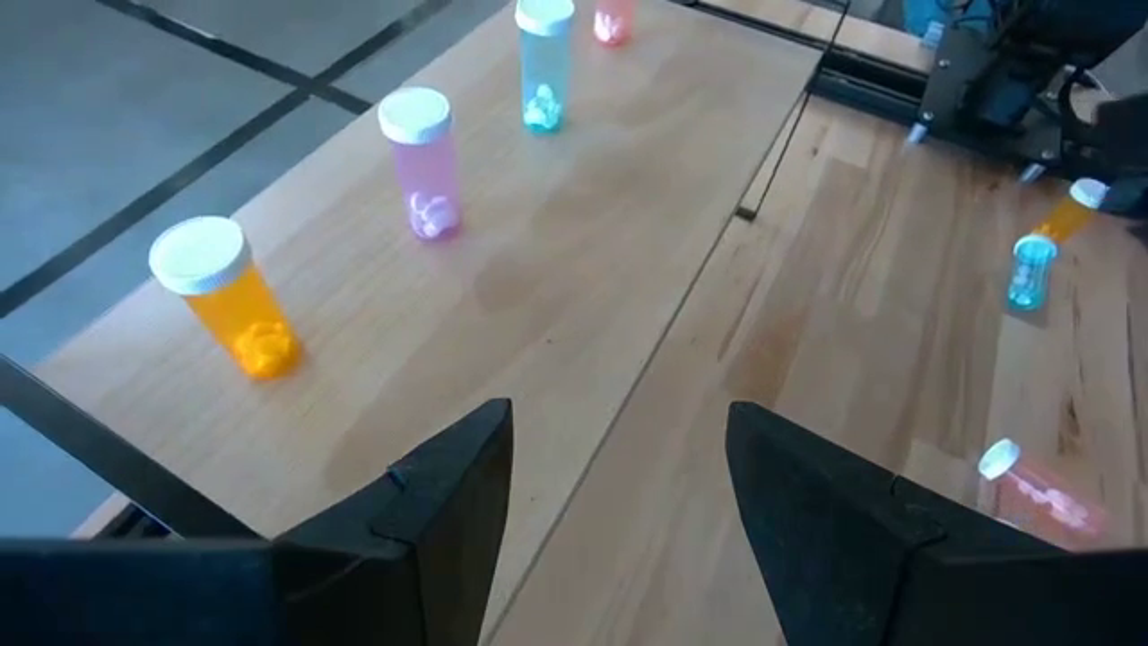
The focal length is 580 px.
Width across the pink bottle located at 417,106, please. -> 0.023 m
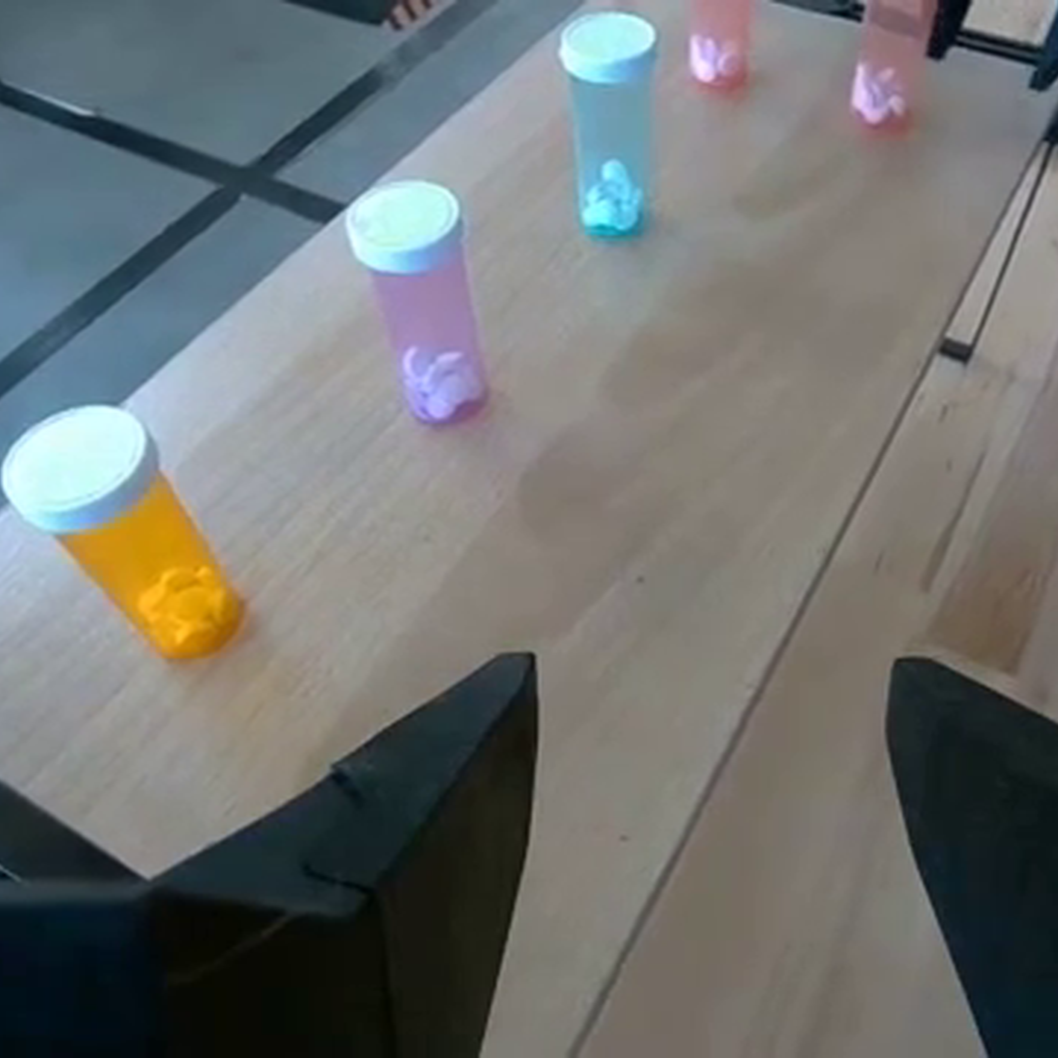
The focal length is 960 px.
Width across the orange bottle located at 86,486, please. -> 0.024 m
